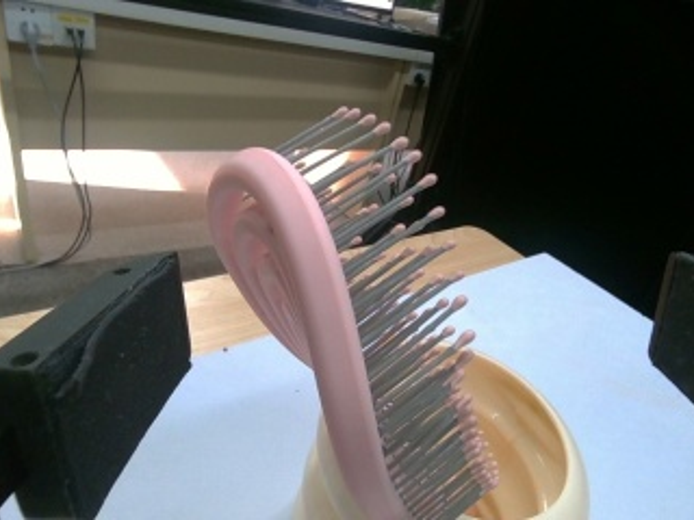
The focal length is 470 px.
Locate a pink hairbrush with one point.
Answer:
(343, 334)

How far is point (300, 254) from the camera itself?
0.072 m

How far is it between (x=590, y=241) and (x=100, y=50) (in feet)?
4.348

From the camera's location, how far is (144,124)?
1.351 meters

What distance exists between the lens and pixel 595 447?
30.7 centimetres

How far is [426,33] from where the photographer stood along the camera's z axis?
1.302 meters

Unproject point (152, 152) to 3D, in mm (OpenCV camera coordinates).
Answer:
(-567, -315, 1405)

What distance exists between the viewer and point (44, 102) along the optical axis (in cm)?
119.7

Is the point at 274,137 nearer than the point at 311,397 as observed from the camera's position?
No

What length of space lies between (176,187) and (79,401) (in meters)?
1.878

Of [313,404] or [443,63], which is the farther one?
[443,63]

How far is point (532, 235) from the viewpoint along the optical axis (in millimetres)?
1297

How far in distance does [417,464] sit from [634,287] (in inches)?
47.99

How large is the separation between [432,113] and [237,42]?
0.607 m

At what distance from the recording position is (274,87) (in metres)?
1.506

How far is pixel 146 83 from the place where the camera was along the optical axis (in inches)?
51.07

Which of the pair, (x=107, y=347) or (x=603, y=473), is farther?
(x=603, y=473)

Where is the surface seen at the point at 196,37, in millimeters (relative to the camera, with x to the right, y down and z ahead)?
(-411, -609, 1303)
